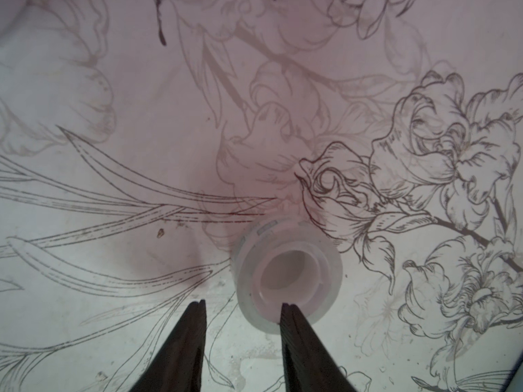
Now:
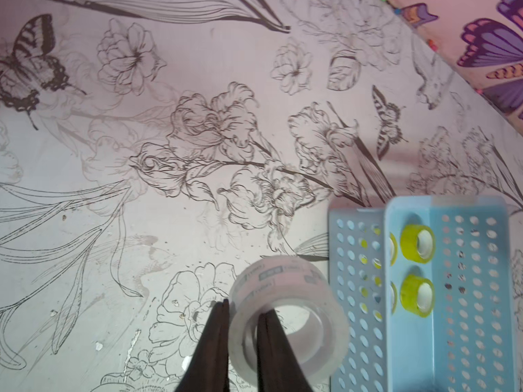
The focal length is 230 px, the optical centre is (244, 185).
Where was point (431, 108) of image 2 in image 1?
out of view
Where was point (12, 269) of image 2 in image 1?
[56, 294]
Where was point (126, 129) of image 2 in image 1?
[315, 103]
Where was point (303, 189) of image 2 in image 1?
[518, 299]
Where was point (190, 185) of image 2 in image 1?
[370, 240]
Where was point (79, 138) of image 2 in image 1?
[233, 91]
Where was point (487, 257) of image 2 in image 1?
out of view
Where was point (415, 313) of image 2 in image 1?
out of view
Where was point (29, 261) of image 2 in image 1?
[86, 289]
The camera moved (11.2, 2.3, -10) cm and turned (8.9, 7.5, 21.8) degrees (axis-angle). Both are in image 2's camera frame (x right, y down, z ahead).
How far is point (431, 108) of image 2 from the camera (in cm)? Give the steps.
Same point in image 1: out of view, so can't triangulate
Estimated depth ≈ 36.2 cm
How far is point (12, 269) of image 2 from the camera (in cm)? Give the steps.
Same point in image 1: (56, 294)
Lens distortion: small, but non-square pixels can throw off triangulation
Estimated depth ≈ 17.6 cm
